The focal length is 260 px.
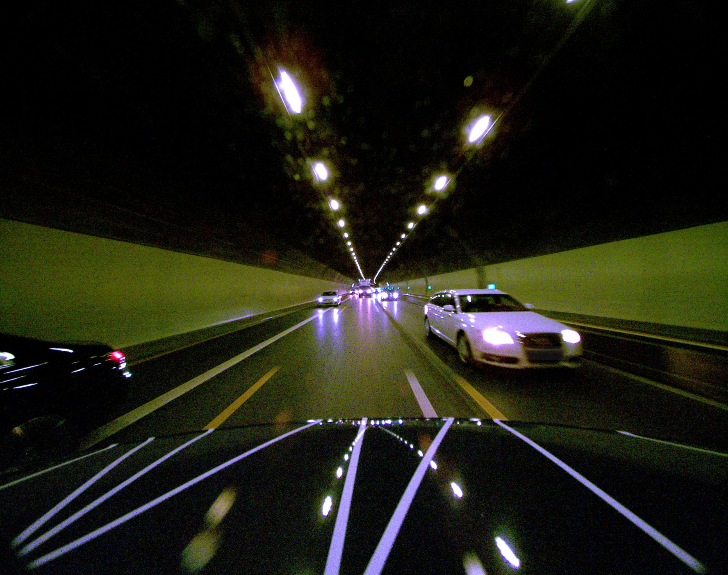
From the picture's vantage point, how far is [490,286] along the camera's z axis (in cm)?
2027

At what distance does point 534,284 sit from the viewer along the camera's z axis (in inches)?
586

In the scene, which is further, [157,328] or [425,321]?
[157,328]

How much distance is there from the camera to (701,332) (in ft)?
23.8

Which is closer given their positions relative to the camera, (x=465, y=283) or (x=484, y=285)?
(x=484, y=285)

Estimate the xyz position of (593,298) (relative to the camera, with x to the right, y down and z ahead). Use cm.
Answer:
(978, 35, 1097)

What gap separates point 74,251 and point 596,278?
685 inches

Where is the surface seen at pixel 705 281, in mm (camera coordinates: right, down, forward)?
(9800, -247, 7372)

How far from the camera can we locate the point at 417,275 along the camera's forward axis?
157 feet

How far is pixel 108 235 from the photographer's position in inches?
262

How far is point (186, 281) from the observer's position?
9.97 m

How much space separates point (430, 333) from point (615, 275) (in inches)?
339

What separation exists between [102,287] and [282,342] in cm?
490

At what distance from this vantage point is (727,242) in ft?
22.4

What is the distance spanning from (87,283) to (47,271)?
0.89m

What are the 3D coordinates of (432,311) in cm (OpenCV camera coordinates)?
(192, 62, 736)

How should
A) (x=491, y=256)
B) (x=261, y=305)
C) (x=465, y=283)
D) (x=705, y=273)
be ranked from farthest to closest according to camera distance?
(x=465, y=283)
(x=491, y=256)
(x=261, y=305)
(x=705, y=273)

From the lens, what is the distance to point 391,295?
3178 centimetres

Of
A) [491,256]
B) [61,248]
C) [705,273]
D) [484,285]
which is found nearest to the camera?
[61,248]

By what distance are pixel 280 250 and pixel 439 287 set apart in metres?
23.3

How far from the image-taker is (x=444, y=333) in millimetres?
6264

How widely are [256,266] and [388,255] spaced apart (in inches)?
1425

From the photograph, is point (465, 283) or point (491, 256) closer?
point (491, 256)
